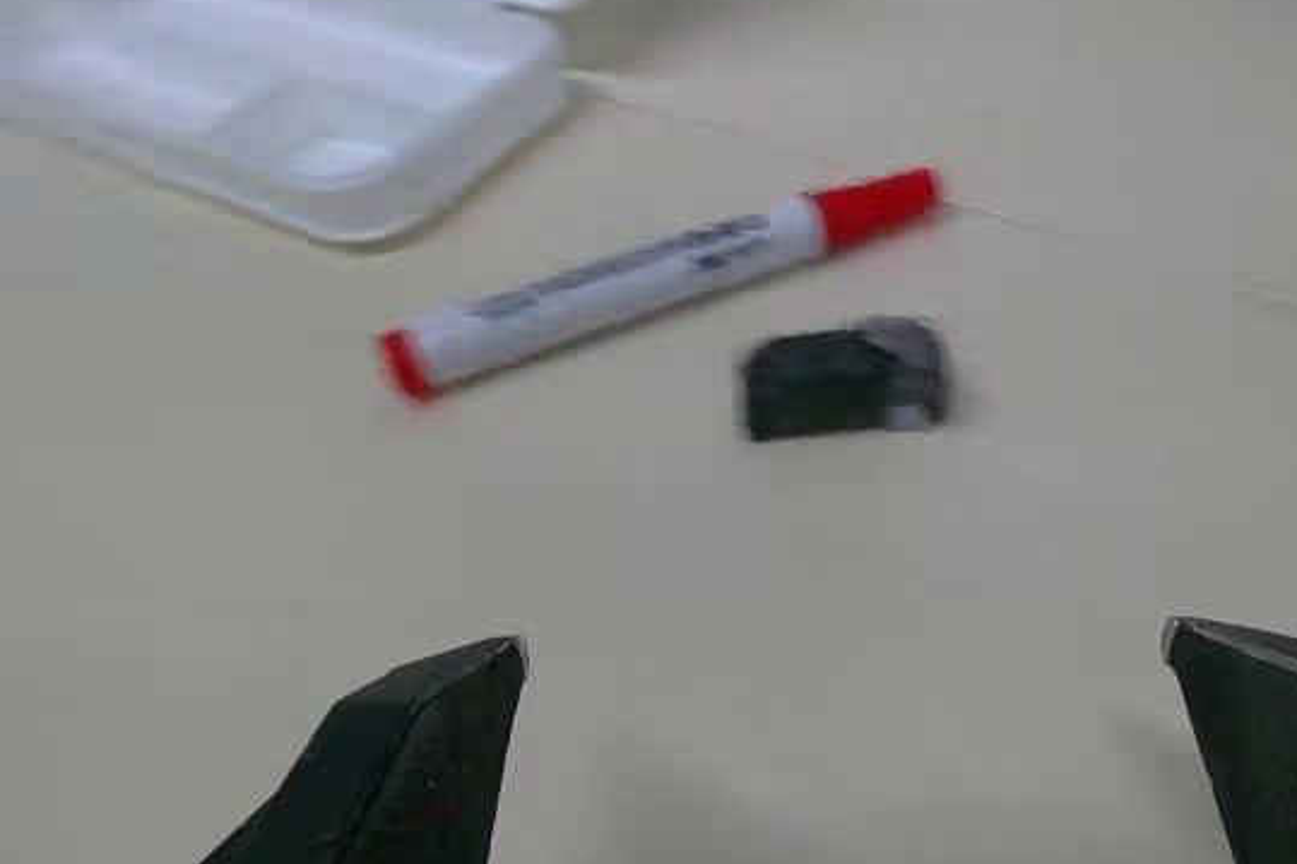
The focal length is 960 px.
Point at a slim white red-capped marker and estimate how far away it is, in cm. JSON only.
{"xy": [458, 342], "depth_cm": 19.3}
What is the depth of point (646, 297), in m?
0.20
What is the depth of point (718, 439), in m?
0.19
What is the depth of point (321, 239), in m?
0.24
